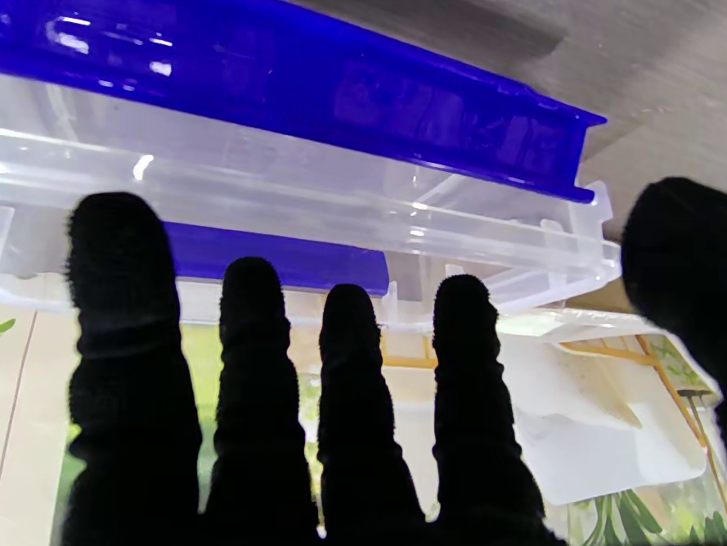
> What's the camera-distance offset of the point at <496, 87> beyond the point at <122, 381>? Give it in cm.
4.6 cm
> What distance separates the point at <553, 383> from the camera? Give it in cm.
52.3 cm
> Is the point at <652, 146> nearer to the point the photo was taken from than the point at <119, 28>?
no
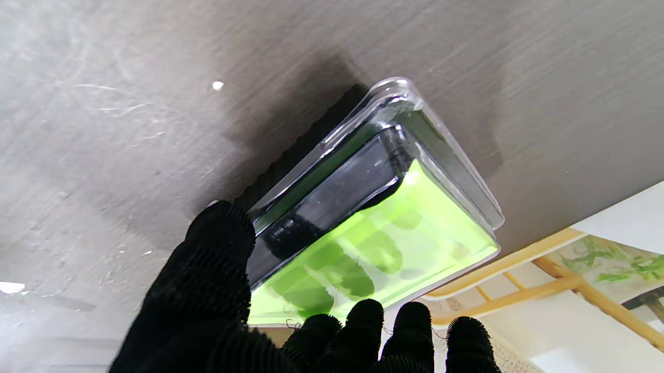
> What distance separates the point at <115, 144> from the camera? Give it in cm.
11.3 cm
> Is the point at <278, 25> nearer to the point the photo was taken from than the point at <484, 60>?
yes
